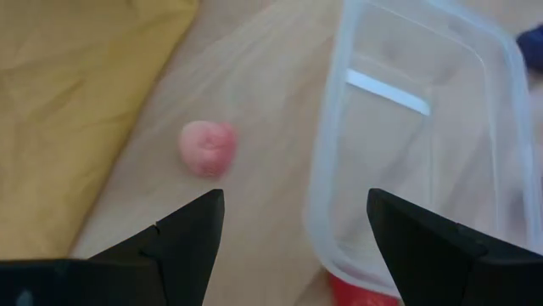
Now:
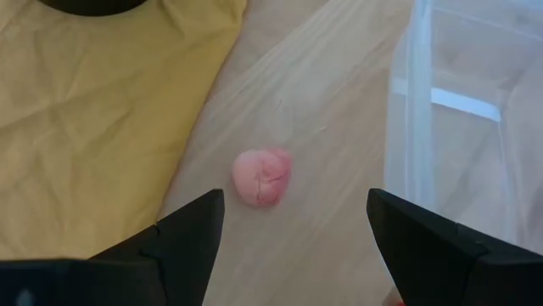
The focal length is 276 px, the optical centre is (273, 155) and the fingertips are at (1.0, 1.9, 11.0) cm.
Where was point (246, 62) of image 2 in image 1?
[201, 45]
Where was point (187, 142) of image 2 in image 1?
[136, 114]
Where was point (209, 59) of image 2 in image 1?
[163, 37]
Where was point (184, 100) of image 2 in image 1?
[136, 75]
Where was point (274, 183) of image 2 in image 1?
[219, 152]
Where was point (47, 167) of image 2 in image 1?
out of view
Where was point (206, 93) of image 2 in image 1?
[158, 70]
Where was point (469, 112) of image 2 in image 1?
[402, 104]
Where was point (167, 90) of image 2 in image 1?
[119, 64]
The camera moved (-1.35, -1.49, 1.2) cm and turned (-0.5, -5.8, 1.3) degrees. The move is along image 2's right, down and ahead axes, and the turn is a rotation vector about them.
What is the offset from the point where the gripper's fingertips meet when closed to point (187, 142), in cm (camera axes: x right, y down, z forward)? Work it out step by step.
In image 1: (136, 114)
Lens distortion: small
Corrected for the turn = (136, 114) rotated by (0.5, 5.8, -1.3) degrees = (168, 116)
Disparity in y = 116 - 142 = -26 px
Pixels from centre = 116 - 155 = -39 px
Depth = (focal length × move down - pixels from centre × move ahead) / disparity = (276 × (-1.49) - (-39) × 1.2) / (-26) = (-411.24 - (-46.8)) / (-26) = -364.44 / (-26) = 14.0 cm
Right of the camera = (x - centre x) × depth / focal length = (187 - 273) × 14.0 / 276 = -4.4 cm
Down from the camera = (y - centre y) × depth / focal length = (142 - 155) × 14.0 / 276 = -0.7 cm
From the fingertips = (right, down, depth) - fingertips = (-4.4, -0.7, 14.0) - (1.0, 1.9, 11.0) = (-5.4, -2.6, 3.0) cm
Between the fingers? no
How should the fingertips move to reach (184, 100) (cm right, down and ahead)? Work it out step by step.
In image 1: (136, 75)
Lens distortion: small
Corrected for the turn = (136, 75) rotated by (0.5, 5.8, -1.3) degrees = (167, 79)
Disparity in y = 79 - 100 = -21 px
Pixels from centre = 79 - 155 = -76 px
Depth = (focal length × move down - pixels from centre × move ahead) / disparity = (276 × (-1.49) - (-76) × 1.2) / (-21) = (-411.24 - (-91.2)) / (-21) = -320.04 / (-21) = 15.2 cm
Right of the camera = (x - centre x) × depth / focal length = (184 - 273) × 15.2 / 276 = -4.9 cm
Down from the camera = (y - centre y) × depth / focal length = (100 - 155) × 15.2 / 276 = -3.0 cm
From the fingertips = (right, down, depth) - fingertips = (-4.9, -3.0, 15.2) - (1.0, 1.9, 11.0) = (-5.9, -4.9, 4.2) cm
Between the fingers? no
